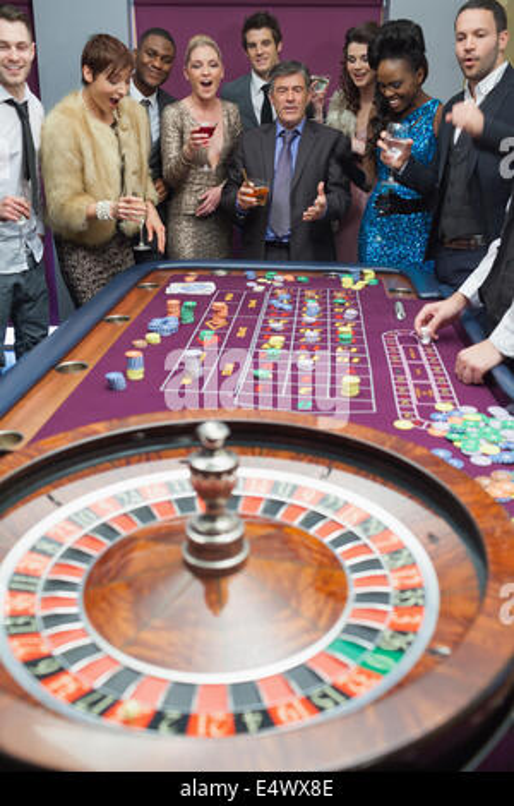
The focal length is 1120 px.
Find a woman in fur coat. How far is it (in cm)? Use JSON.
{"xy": [100, 172], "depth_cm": 374.8}
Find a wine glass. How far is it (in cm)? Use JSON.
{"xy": [23, 218], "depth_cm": 360.9}
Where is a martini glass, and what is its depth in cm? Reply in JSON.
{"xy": [394, 146], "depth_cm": 337.2}
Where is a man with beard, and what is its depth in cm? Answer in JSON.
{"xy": [155, 95], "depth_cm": 452.7}
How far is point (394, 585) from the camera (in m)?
1.959
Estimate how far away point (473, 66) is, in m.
3.473
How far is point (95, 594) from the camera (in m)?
1.934
